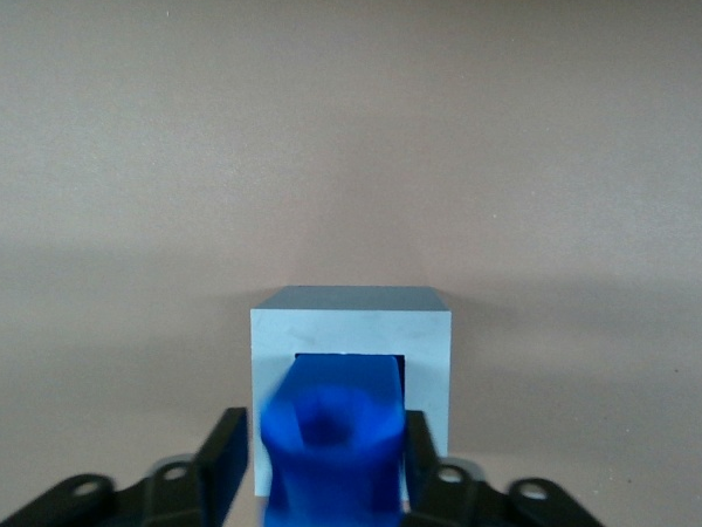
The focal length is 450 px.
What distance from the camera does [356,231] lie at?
27.6 cm

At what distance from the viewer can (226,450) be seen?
12.3 cm

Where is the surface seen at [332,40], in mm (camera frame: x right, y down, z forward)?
(-11, -132, 268)

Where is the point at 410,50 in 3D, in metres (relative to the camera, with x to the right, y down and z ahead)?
(0.035, -0.126, 0.266)

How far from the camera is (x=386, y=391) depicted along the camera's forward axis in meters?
0.15

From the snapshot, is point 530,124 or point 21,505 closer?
point 530,124

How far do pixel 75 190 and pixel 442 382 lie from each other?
24.7 cm

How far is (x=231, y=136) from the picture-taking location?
0.901 ft

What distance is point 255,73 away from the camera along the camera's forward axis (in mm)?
271

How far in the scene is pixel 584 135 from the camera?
266mm

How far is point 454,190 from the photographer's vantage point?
27.2 centimetres

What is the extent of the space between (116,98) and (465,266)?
9.29 inches

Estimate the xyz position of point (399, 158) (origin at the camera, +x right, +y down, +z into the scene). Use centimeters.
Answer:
(2.9, -6.3, 27.2)

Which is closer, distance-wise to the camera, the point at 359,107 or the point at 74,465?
the point at 359,107

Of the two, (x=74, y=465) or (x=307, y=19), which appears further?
(x=74, y=465)

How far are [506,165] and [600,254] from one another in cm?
8.0

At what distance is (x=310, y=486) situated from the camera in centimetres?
13.1

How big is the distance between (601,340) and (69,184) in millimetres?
345

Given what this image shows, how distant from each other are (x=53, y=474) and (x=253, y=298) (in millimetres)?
180

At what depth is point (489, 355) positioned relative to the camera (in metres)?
0.28

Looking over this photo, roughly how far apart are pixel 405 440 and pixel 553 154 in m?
0.21
